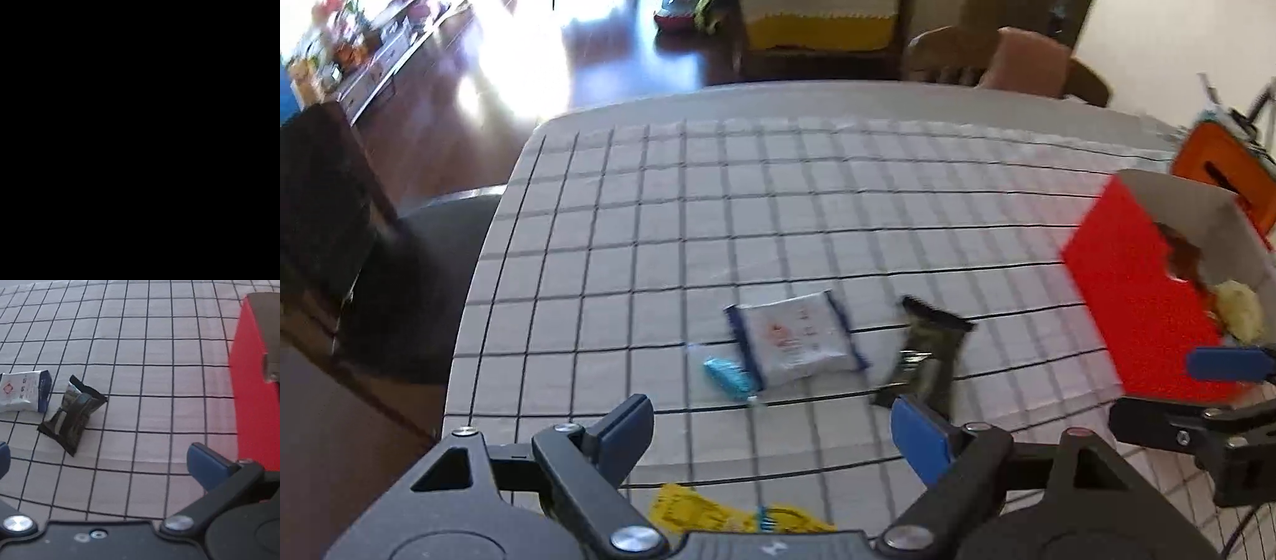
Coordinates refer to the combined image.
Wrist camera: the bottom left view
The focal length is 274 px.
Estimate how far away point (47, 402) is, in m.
0.345
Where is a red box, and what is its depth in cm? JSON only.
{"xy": [253, 388], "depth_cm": 22.6}
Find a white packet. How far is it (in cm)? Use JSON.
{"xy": [23, 392], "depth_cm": 34.1}
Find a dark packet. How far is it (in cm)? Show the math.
Location: (74, 419)
Opposite edges: (55, 441), (91, 387)
Size in pixels = sqrt((91 - 55)^2 + (441 - 387)^2) = 65 px
Actual size: about 7.4 cm
Distance = focal length * actual size / size in pixels = 274 * 7.4 / 65 = 31.2 cm
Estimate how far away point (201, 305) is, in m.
0.401
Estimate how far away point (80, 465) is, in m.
0.287
